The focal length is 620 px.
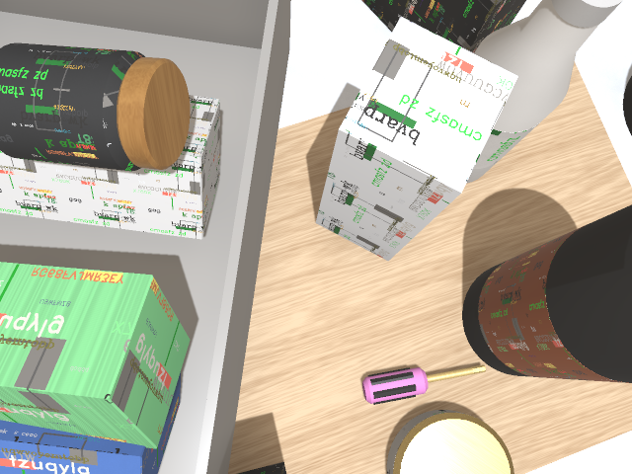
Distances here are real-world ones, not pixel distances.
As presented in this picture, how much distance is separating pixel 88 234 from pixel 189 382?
136 mm

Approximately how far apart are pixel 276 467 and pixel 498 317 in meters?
0.184

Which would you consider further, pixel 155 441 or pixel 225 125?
pixel 225 125

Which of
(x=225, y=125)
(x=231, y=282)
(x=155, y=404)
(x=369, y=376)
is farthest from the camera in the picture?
(x=225, y=125)

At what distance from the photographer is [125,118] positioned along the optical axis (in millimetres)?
312

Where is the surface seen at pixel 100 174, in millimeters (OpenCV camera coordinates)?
(-140, -41, 403)

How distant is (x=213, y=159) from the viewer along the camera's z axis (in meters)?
0.441

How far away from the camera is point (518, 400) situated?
46.8 cm

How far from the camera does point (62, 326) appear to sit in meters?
0.310

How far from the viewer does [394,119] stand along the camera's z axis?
0.954 ft

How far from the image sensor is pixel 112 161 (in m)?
0.330

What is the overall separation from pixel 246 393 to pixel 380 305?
12.1 cm

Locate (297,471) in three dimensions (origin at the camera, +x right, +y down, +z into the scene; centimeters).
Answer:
(-1.3, 17.0, 45.0)

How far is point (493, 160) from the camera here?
44.5 centimetres

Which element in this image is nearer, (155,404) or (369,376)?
(155,404)

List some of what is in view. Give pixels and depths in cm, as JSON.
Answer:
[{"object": "box", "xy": [410, 138], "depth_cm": 29.0}, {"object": "jar", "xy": [85, 107], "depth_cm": 31.3}, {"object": "screwdriver", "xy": [406, 383], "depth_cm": 44.6}]

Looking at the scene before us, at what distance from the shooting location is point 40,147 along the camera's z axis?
0.333m

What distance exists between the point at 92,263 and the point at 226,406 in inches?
7.17
